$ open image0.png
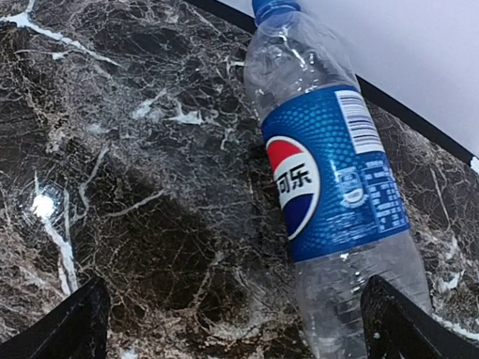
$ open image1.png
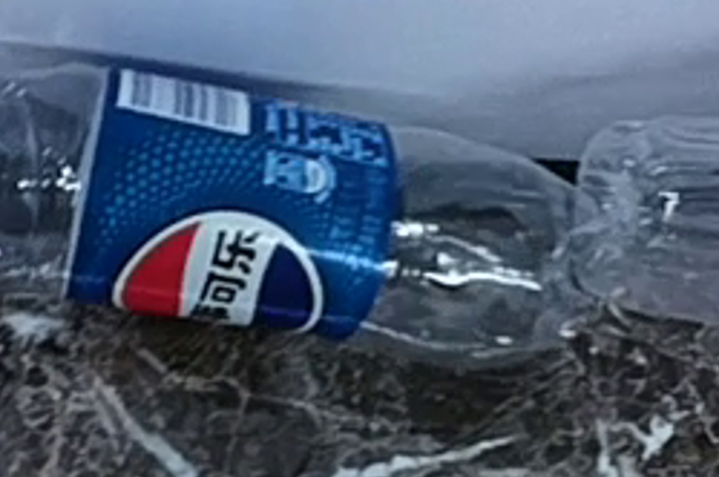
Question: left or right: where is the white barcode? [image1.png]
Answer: left

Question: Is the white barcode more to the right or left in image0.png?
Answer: right

